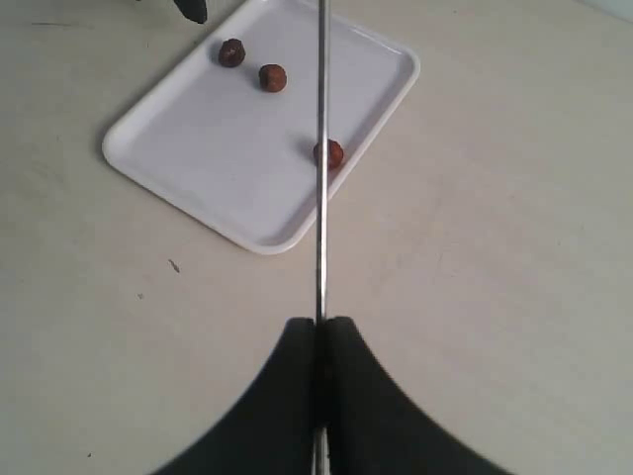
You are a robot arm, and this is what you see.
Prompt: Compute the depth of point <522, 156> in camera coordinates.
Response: 17.3 in

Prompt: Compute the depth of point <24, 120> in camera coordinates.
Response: 17.5 in

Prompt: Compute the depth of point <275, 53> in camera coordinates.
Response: 19.3 in

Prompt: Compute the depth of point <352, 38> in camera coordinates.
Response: 19.7 in

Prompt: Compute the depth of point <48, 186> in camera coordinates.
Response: 16.2 in

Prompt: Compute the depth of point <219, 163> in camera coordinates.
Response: 16.7 in

